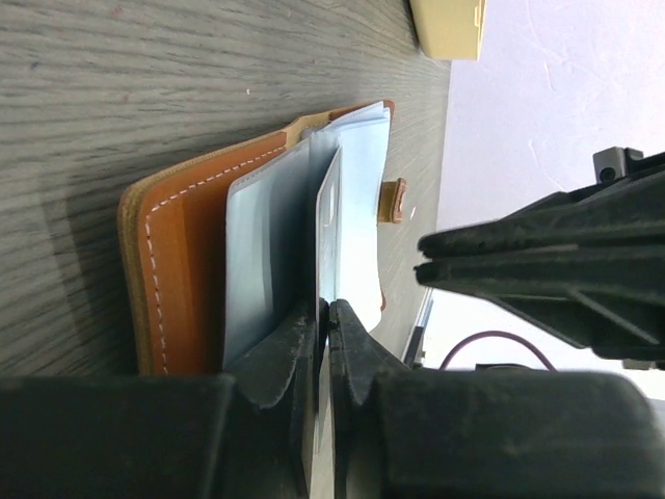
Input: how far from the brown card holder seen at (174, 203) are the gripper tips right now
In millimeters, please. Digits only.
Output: 83
